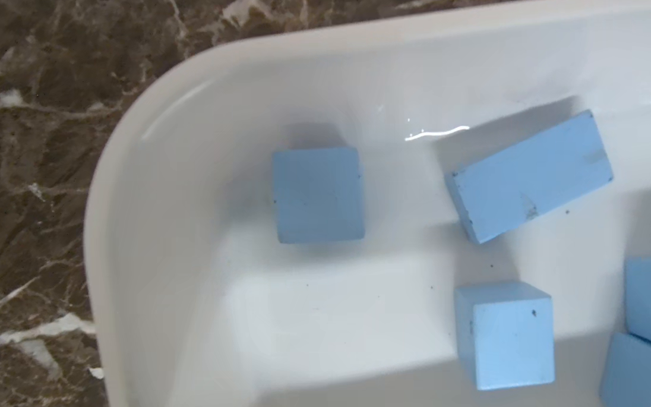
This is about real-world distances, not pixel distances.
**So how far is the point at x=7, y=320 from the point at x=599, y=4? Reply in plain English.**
Around 23.3 cm, point to point.

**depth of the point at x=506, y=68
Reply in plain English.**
About 11.9 cm.

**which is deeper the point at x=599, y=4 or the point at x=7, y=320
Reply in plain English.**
The point at x=7, y=320 sits farther back.

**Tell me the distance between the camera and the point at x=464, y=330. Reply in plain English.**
I'd say 14.4 cm.

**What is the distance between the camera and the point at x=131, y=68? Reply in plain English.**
It's 18.1 cm away.

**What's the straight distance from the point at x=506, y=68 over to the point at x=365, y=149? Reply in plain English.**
I'd say 6.2 cm.

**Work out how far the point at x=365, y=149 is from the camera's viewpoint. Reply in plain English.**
The point at x=365, y=149 sits about 16.4 cm away.

